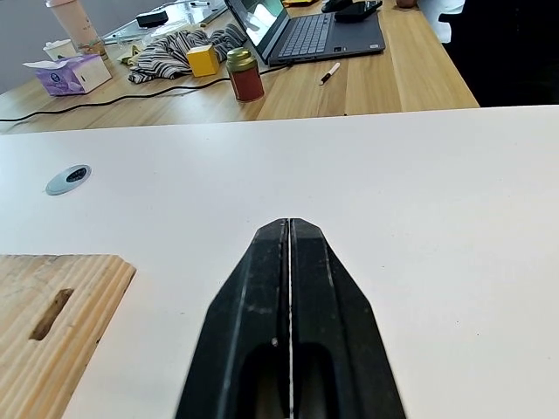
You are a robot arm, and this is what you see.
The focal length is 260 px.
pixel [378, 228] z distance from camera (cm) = 24
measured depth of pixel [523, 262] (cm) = 19
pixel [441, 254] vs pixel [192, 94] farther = pixel [192, 94]
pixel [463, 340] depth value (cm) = 17
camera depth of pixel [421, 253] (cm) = 21
